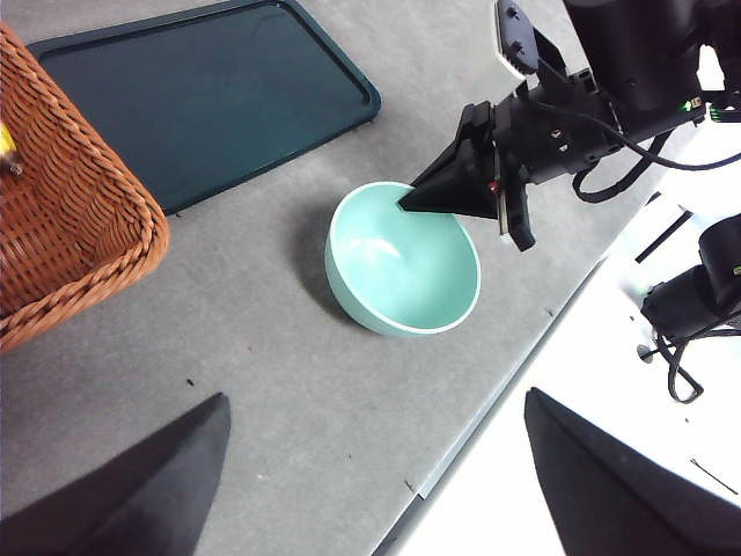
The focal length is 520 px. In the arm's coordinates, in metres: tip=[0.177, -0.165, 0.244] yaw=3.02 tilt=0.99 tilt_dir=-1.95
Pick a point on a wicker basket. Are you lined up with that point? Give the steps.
Wicker basket: at (83, 231)
Where the gripper would land if it went straight down: (241, 539)
Offset right in the image ≈ -0.122 m
Offset up in the image ≈ 0.160 m
Image right, in the arm's axes = (cos(yaw), sin(yaw)) = (cos(3.02), sin(3.02)) = (-0.993, 0.121)
Image up, in the arm's axes = (-sin(yaw), cos(yaw)) = (-0.121, -0.993)
Move = offset right · image right + offset up · image up = -0.122 · (-0.993, 0.121) + 0.160 · (-0.121, -0.993) = (0.102, -0.174) m
New position = tip + move = (0.177, -0.165) + (0.102, -0.174) = (0.279, -0.339) m
Length of the move = √(0.102² + (-0.174)²) = 0.202 m
Lined up (within 0.02 m)? 0.202 ≥ 0.02, so no
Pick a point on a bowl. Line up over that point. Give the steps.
Bowl: at (402, 269)
Where the gripper would land if it went straight down: (241, 539)
Offset right in the image ≈ 0.104 m
Offset up in the image ≈ 0.206 m
Image right, in the arm's axes = (cos(yaw), sin(yaw)) = (cos(3.02), sin(3.02)) = (-0.993, 0.121)
Image up, in the arm's axes = (-sin(yaw), cos(yaw)) = (-0.121, -0.993)
Move = offset right · image right + offset up · image up = 0.104 · (-0.993, 0.121) + 0.206 · (-0.121, -0.993) = (-0.128, -0.192) m
New position = tip + move = (0.177, -0.165) + (-0.128, -0.192) = (0.049, -0.357) m
Length of the move = √((-0.128)² + (-0.192)²) = 0.231 m
Lined up before the move (within 0.02 m)? 0.231 ≥ 0.02, so no
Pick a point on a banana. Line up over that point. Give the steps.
Banana: at (8, 153)
Where the gripper would land if it went straight down: (241, 539)
Offset right in the image ≈ -0.165 m
Offset up in the image ≈ 0.182 m
Image right, in the arm's axes = (cos(yaw), sin(yaw)) = (cos(3.02), sin(3.02)) = (-0.993, 0.121)
Image up, in the arm's axes = (-sin(yaw), cos(yaw)) = (-0.121, -0.993)
Move = offset right · image right + offset up · image up = -0.165 · (-0.993, 0.121) + 0.182 · (-0.121, -0.993) = (0.142, -0.201) m
New position = tip + move = (0.177, -0.165) + (0.142, -0.201) = (0.319, -0.366) m
Length of the move = √(0.142² + (-0.201)²) = 0.246 m
Lined up before the move (within 0.02 m)? 0.246 ≥ 0.02, so no
